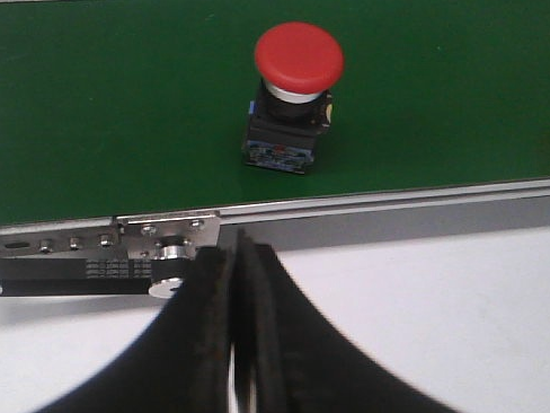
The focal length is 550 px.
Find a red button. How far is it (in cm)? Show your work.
Position in the image: (298, 55)
Edge pixels: (256, 46), (343, 68)
Size in pixels = sqrt((343 - 256)^2 + (68 - 46)^2) = 90 px
Real size ≈ 3.7 cm
Depth = focal length * real size / size in pixels = 550 * 3.7 / 90 = 22.6 cm
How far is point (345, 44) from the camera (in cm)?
33.9
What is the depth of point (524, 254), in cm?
34.8
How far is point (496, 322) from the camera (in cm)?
32.6
